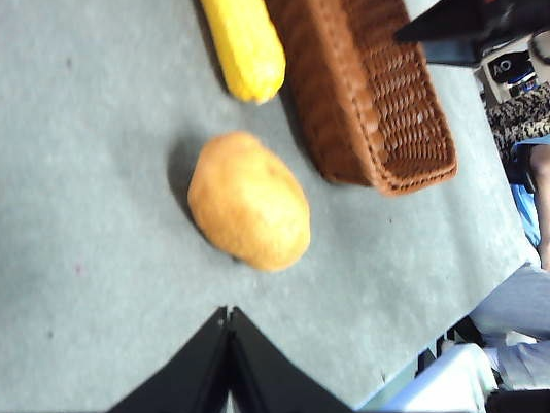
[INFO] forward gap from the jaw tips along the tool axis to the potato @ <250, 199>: 0.12 m
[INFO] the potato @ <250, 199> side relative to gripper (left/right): Right
